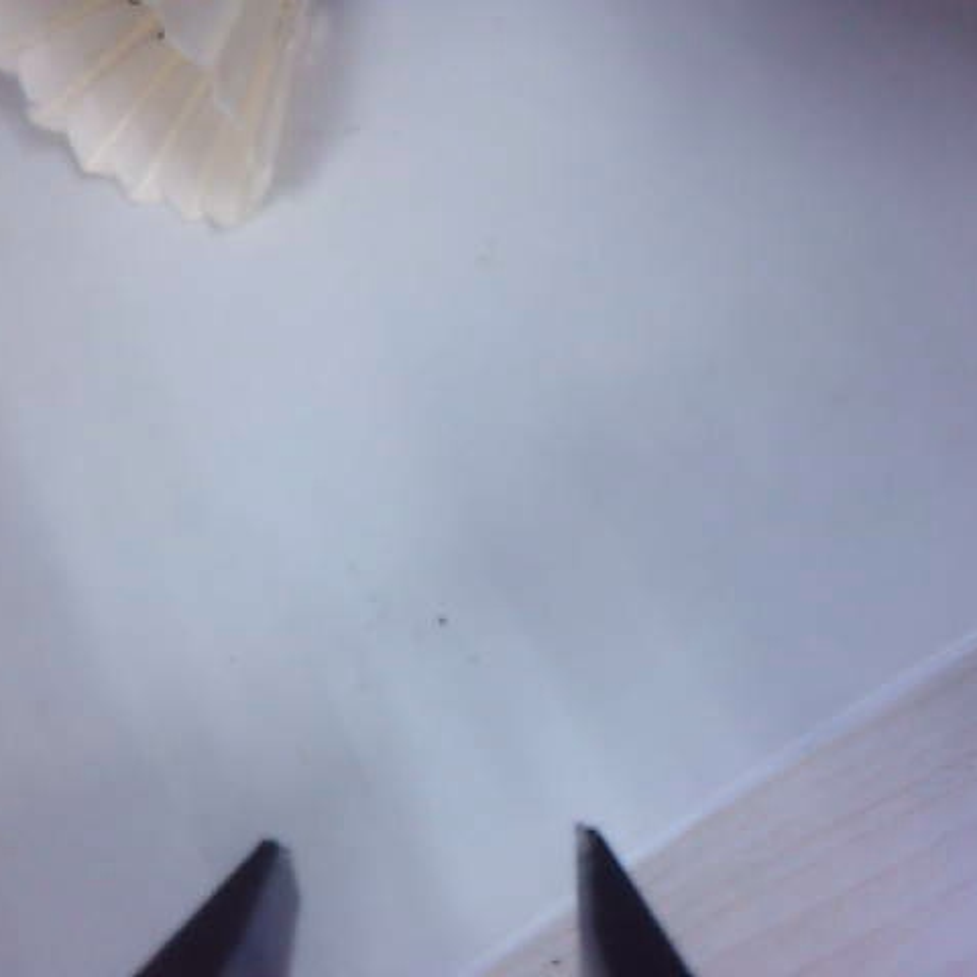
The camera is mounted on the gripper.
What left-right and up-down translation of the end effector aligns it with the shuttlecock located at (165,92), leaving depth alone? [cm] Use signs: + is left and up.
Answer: +7.3, +5.6
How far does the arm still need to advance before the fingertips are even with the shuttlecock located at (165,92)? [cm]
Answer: 16.1
